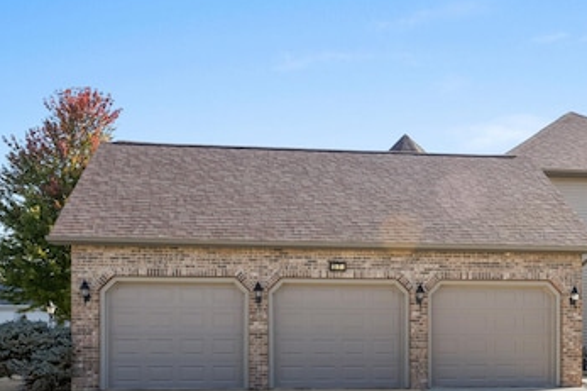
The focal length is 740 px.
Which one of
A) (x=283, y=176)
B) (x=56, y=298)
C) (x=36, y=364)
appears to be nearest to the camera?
(x=36, y=364)

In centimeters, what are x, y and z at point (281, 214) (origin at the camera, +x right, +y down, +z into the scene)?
(-23, 39, 1527)

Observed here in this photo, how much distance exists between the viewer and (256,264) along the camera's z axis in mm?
14506

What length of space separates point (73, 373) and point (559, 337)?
9584 mm

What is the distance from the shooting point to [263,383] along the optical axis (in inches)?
561

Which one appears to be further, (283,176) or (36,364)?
(283,176)

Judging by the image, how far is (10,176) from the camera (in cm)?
2456

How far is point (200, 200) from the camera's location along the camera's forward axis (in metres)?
15.7

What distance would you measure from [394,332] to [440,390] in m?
1.44

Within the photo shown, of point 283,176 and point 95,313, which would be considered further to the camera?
point 283,176

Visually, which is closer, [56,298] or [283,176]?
[283,176]

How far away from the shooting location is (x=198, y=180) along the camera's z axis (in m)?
16.7

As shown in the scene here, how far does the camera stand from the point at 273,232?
574 inches

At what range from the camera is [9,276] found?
868 inches

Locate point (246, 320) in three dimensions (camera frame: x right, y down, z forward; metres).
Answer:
(-0.91, 2.43, 14.39)

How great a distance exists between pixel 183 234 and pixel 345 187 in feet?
13.5

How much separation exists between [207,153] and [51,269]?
6905mm

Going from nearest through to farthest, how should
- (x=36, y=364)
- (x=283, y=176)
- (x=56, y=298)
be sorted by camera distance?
(x=36, y=364) < (x=283, y=176) < (x=56, y=298)

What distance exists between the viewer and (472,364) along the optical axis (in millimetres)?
14676

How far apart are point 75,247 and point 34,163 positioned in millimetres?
10837

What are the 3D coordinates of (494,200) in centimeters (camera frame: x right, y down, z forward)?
(452, 11, 1637)

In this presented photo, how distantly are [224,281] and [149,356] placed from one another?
1990mm

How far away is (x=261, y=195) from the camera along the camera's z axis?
16.1m
